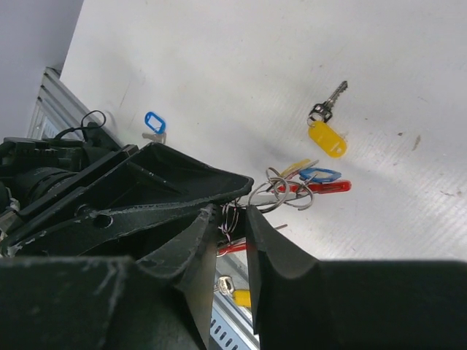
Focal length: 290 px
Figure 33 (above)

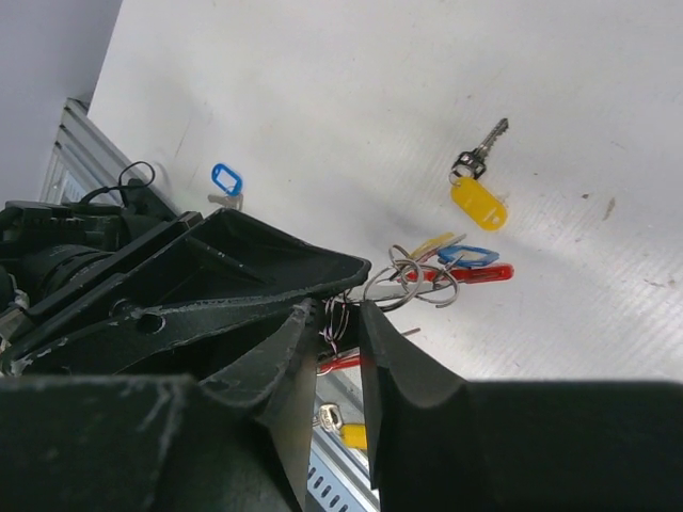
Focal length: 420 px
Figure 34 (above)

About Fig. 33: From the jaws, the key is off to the right as seen in the photo.
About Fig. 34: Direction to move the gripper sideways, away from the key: left.
